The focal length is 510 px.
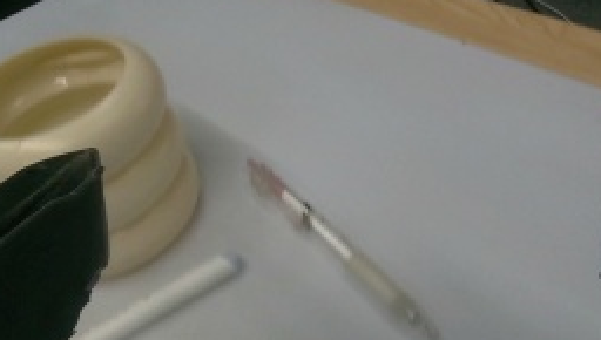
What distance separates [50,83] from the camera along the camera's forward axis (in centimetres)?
27.9

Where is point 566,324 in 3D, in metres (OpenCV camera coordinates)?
(0.119, 0.069, 0.230)

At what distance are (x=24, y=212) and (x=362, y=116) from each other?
287mm

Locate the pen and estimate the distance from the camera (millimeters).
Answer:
(339, 254), 261 millimeters

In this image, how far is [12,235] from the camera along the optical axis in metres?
0.063

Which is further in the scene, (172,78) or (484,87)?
(172,78)

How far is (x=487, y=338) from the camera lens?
0.231 meters

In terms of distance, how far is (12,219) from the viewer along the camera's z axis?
6.5 centimetres

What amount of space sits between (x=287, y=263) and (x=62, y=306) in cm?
20.0

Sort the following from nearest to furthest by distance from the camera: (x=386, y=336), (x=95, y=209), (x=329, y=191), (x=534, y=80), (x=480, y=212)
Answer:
(x=95, y=209)
(x=386, y=336)
(x=480, y=212)
(x=329, y=191)
(x=534, y=80)

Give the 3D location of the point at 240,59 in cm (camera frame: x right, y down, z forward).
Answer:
(-4.7, -8.8, 40.3)

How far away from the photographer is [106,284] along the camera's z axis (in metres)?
0.274

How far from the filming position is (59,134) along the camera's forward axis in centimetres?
21.1

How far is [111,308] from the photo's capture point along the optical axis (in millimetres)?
265

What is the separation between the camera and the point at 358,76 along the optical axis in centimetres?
36.9

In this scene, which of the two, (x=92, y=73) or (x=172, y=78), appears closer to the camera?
(x=92, y=73)

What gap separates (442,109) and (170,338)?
0.706ft
